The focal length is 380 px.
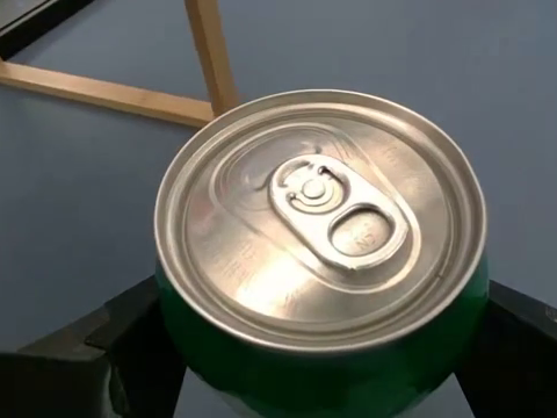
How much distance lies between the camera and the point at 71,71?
1.201ft

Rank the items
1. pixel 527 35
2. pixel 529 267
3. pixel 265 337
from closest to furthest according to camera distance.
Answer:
pixel 265 337 < pixel 529 267 < pixel 527 35

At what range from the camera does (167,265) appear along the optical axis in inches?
2.70

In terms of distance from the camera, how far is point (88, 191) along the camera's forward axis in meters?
0.26

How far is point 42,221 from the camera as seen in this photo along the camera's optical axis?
9.46 inches

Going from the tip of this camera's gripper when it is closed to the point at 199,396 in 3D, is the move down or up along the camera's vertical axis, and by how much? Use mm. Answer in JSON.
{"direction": "down", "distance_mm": 63}

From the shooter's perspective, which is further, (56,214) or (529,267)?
(56,214)

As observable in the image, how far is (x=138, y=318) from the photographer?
69 millimetres

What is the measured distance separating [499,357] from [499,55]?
0.34 metres

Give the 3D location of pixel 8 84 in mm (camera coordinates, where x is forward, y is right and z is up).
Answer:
(338, -245, 113)

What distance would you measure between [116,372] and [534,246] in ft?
0.71

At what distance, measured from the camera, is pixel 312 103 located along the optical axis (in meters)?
0.09

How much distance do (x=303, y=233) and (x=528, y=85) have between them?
0.32m

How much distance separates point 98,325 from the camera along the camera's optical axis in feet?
0.22

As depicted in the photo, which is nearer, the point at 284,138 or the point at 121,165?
the point at 284,138

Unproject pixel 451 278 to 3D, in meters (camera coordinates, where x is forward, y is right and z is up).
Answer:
(0.066, 0.031, -0.012)

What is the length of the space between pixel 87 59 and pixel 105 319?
39.0 centimetres

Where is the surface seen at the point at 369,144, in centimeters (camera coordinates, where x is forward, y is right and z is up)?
(8.4, 2.0, 1.4)

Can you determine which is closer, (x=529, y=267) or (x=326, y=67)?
(x=529, y=267)

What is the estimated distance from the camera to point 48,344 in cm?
6.1

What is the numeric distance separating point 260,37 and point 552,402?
389 millimetres

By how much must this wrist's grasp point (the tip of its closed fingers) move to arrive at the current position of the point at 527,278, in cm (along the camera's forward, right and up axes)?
(8.1, 11.7, -1.5)

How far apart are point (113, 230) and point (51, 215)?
0.157 ft

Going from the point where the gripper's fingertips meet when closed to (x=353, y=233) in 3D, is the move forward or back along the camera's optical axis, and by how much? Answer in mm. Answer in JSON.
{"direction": "back", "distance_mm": 39}

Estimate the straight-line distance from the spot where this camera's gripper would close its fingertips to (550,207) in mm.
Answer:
186

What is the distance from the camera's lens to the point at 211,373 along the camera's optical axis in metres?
0.07

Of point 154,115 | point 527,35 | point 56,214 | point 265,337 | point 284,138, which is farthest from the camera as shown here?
point 527,35
